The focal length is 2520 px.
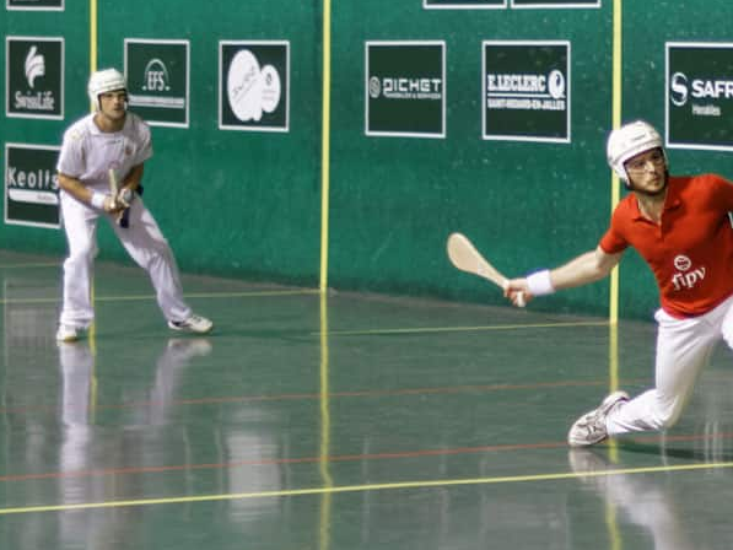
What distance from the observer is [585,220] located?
1656cm

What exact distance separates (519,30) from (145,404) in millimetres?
5464

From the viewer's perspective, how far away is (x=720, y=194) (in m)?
10.3

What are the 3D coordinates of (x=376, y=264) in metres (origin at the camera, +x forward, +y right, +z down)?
(18.21, 0.07, -0.08)

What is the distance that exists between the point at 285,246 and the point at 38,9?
382cm

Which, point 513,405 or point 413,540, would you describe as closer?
point 413,540

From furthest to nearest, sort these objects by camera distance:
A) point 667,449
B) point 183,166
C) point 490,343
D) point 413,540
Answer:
point 183,166
point 490,343
point 667,449
point 413,540

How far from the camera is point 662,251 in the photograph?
10311 millimetres

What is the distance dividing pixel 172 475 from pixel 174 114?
987 cm

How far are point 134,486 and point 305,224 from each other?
8.84 meters

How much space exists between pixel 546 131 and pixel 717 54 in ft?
5.53

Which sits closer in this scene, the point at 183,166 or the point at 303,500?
the point at 303,500

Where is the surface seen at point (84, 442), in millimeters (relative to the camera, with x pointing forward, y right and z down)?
(11257, -1256, 745)

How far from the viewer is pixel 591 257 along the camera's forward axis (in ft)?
34.5

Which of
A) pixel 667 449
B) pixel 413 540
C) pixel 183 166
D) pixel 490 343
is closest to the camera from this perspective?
pixel 413 540

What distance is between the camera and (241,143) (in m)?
19.4

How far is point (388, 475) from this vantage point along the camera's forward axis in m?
10.3

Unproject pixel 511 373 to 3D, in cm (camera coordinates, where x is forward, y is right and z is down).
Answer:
(1373, 79, 54)

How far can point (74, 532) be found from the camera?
9078 mm

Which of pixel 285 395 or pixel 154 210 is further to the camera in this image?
pixel 154 210

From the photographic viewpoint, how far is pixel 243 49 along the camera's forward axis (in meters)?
19.2

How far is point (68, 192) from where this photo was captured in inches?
606

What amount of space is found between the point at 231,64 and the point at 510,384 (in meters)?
6.75
